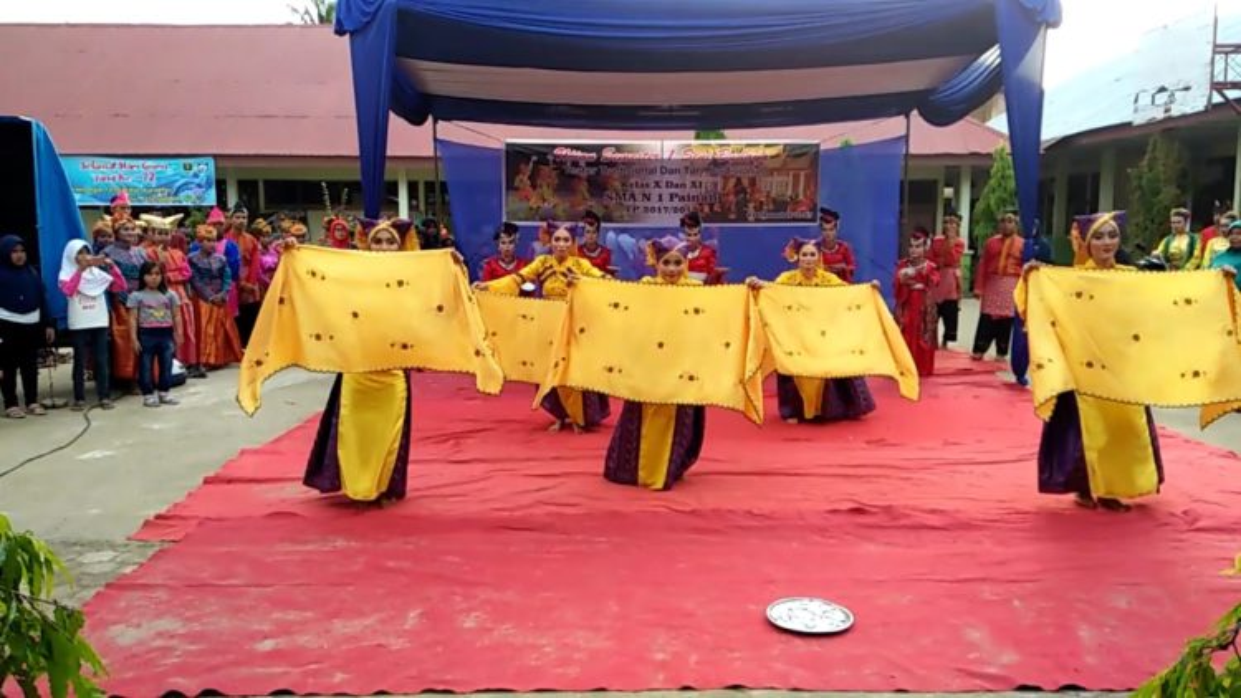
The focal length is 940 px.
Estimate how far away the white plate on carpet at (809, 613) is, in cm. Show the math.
Endpoints: (764, 615), (854, 615)
True size ≈ 28.8 cm
Apparent size = 854 - 764 = 90 px
Depth = focal length · true size / apparent size = 940 · 28.8 / 90 = 300.8 cm
